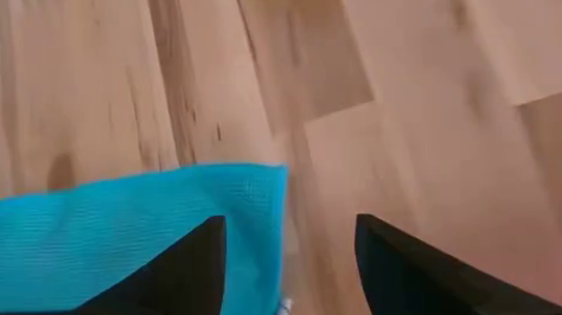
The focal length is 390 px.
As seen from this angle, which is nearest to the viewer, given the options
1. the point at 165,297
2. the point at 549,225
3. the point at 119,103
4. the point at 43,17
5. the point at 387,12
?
the point at 165,297

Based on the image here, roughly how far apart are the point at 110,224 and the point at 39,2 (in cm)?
13.6

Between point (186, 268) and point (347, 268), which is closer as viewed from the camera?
point (186, 268)

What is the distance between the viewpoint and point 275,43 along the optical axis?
0.550ft

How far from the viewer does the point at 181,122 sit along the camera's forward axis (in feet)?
0.563

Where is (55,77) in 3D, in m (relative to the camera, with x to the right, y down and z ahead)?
(-0.119, -0.042, 0.195)

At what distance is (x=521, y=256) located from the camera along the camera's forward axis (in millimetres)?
131

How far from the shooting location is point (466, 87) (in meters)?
0.146

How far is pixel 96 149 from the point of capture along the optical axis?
0.592ft

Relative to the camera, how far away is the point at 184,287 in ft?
0.216

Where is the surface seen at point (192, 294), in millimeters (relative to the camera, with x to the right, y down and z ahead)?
(-17, 26, 70)

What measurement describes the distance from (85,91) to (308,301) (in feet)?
0.481

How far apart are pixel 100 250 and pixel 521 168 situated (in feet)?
0.562

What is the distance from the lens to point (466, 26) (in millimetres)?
150

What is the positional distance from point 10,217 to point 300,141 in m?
0.149

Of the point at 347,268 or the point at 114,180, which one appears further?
the point at 114,180

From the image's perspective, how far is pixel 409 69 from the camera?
0.152 meters

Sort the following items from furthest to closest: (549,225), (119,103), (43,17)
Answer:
(43,17)
(119,103)
(549,225)

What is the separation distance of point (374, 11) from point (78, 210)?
0.157m

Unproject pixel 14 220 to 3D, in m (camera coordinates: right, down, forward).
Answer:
(-0.132, 0.031, 0.180)

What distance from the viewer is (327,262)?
14.5 cm

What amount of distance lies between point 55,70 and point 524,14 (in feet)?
0.701
